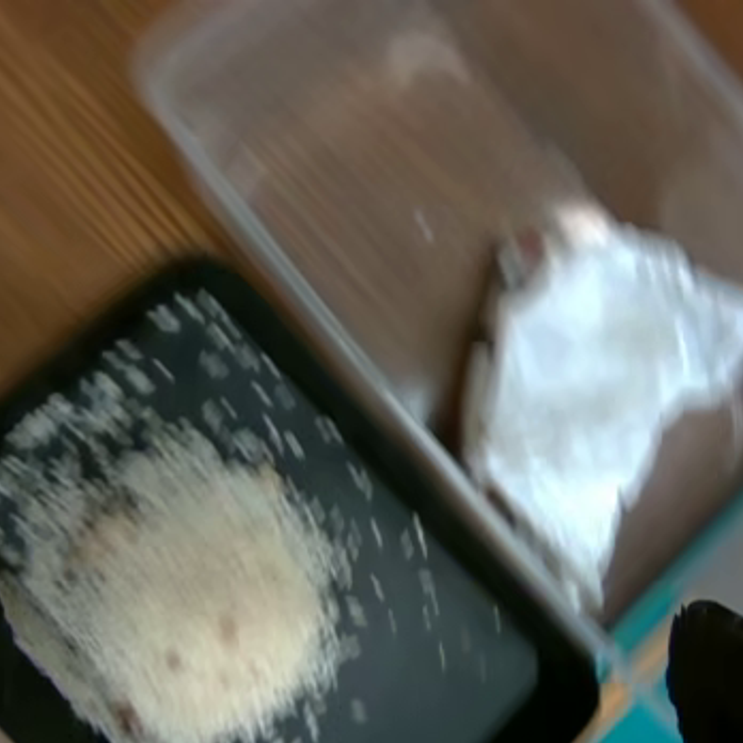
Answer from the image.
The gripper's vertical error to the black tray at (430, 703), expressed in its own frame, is 7.8 in down.
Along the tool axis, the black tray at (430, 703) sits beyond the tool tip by 5.9 in.
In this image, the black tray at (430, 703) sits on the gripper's right.
